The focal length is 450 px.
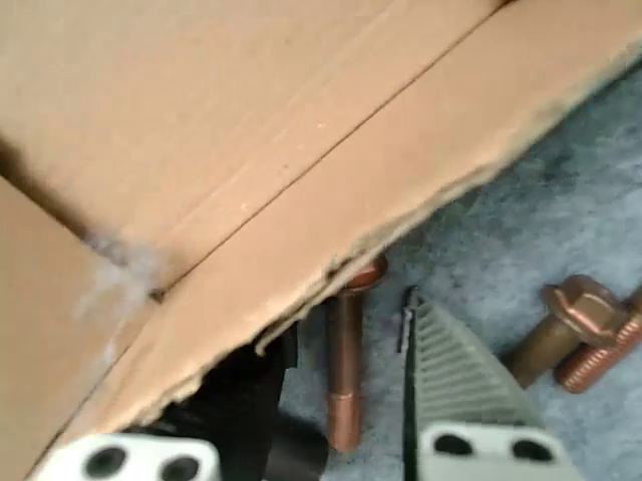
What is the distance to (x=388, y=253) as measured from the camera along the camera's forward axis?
11.5 cm

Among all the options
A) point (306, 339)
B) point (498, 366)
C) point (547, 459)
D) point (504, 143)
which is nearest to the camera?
point (504, 143)

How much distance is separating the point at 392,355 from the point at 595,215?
0.206 feet

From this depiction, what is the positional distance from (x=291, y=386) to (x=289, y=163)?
0.070 metres

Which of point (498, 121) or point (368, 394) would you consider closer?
point (498, 121)

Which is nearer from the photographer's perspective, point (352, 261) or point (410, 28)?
point (352, 261)

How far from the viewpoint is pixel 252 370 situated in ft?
0.331

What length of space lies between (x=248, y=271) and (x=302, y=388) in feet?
0.224

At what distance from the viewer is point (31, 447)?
0.083m

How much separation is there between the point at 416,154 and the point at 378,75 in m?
0.038

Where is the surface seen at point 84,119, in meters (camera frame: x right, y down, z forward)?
(-0.052, -0.027, 0.101)

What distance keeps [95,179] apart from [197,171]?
24 mm

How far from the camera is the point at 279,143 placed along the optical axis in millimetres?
101

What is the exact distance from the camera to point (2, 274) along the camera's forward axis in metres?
0.091

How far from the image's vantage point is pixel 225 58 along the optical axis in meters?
0.095

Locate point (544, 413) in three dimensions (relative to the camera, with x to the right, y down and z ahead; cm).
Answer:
(6.7, 5.2, 13.7)

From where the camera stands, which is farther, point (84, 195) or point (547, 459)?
point (84, 195)

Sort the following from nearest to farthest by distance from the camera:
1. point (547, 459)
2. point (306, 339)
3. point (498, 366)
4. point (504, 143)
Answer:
1. point (504, 143)
2. point (547, 459)
3. point (498, 366)
4. point (306, 339)

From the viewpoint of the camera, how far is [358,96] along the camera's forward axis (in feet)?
0.315

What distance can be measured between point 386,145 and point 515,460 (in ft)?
0.182

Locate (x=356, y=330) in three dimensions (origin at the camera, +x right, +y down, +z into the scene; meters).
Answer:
(0.009, 0.023, 0.115)

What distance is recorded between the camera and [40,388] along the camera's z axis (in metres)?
0.088

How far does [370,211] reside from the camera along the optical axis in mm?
61
